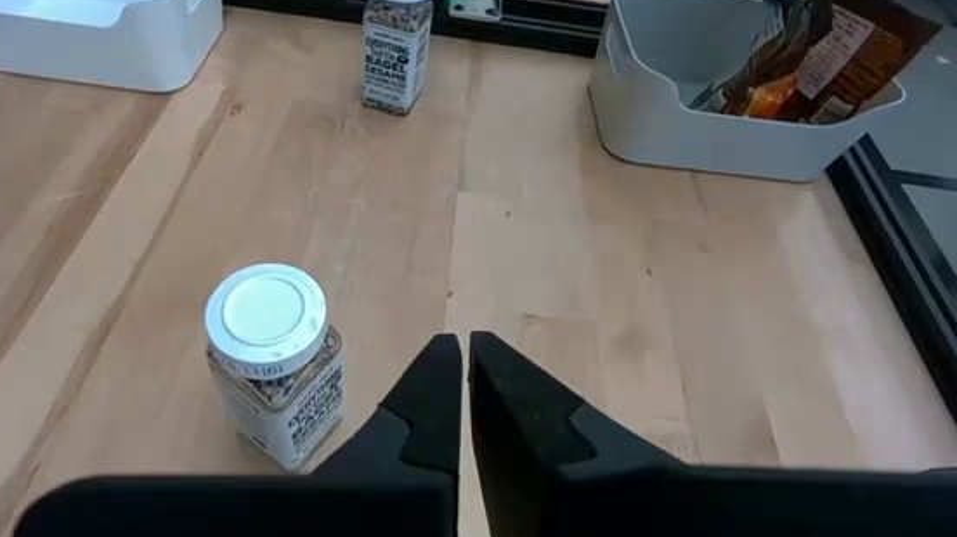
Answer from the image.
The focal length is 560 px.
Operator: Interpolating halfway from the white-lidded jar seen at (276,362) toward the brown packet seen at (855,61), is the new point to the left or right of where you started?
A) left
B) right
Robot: B)
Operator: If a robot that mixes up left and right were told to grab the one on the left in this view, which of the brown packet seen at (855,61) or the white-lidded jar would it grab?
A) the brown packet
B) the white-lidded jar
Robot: A)
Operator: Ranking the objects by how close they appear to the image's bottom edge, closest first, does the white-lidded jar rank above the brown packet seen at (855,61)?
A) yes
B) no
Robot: A)
